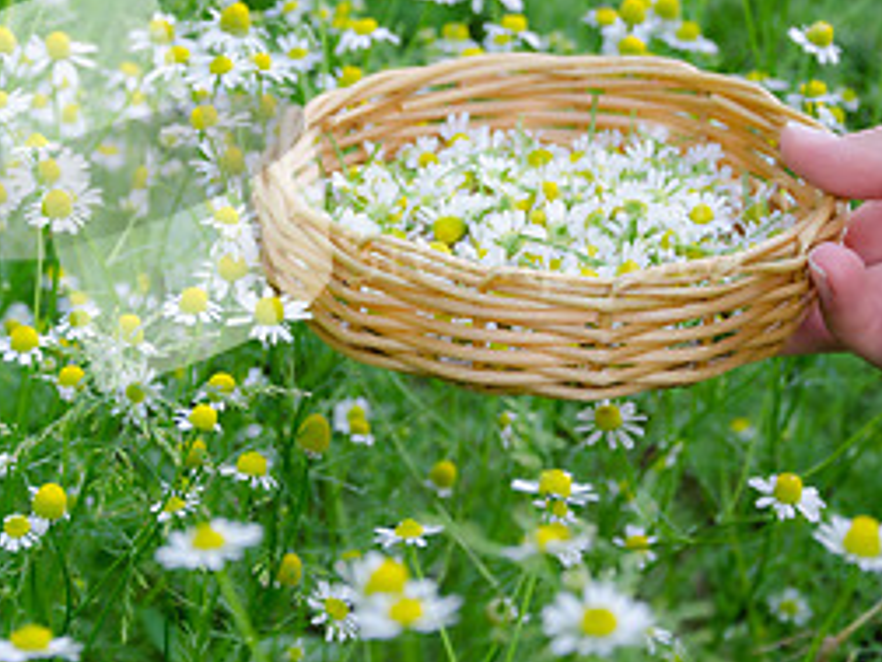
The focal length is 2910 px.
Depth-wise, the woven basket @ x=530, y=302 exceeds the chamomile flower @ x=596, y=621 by 16.6cm.
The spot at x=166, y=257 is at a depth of 95.1cm.
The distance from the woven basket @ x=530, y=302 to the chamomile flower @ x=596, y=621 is 17.9cm.
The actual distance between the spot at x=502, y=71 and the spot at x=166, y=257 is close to 13.8cm.
